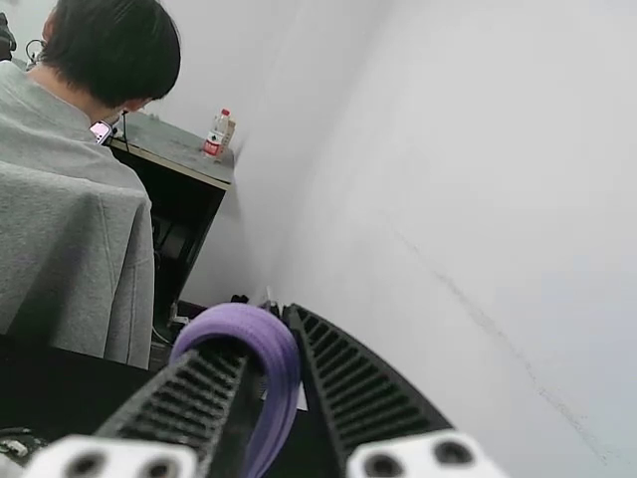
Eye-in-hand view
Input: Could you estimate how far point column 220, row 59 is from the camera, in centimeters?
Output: 204.9 cm.
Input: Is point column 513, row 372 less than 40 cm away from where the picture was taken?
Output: No.
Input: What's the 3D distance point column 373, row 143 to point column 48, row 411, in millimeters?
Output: 1089 mm.
